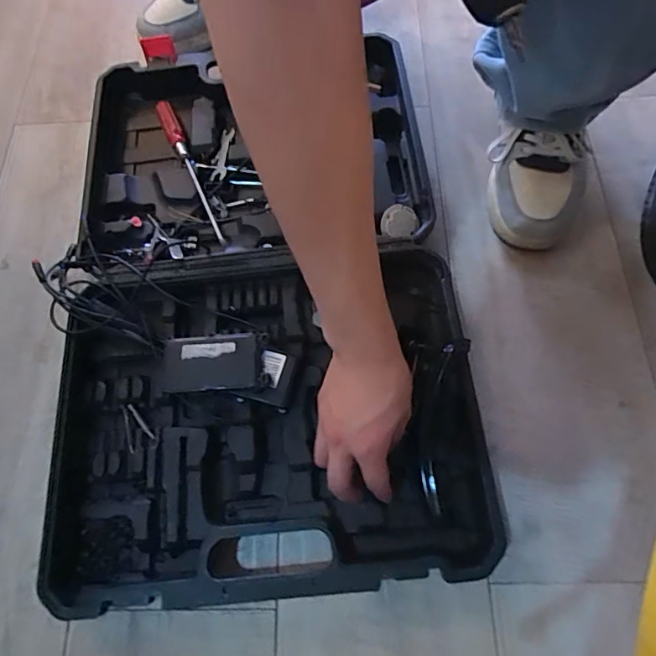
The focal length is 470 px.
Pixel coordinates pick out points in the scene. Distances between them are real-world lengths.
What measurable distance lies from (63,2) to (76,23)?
0.200ft

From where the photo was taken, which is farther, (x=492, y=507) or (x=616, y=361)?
(x=616, y=361)

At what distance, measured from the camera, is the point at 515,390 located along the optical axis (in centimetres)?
50.2

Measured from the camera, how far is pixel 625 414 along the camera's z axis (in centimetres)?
48.7

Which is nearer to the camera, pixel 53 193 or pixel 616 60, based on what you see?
pixel 616 60

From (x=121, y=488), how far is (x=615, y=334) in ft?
1.783

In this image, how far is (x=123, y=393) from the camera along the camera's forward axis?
50.0 cm

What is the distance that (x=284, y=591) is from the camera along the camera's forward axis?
0.410m

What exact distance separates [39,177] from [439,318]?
0.556m

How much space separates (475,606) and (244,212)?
0.493 m

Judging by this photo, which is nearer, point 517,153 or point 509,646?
point 509,646

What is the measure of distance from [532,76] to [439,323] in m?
0.263

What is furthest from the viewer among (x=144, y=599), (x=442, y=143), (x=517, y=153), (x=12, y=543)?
(x=442, y=143)

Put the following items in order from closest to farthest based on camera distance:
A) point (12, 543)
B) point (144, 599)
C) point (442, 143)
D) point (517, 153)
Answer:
1. point (144, 599)
2. point (12, 543)
3. point (517, 153)
4. point (442, 143)

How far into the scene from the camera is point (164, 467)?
1.534 feet

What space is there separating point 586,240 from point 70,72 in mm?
769

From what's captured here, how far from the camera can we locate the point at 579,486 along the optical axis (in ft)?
1.523

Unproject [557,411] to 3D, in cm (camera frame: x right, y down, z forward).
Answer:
(23.9, 8.7, 49.2)

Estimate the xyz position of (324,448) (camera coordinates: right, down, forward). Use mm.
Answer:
(-3, 106, 414)

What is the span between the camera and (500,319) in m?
0.533

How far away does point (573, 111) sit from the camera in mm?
520

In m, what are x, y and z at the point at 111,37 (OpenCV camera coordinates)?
(-0.342, -0.458, 0.744)

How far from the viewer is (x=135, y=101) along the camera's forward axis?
67.4cm
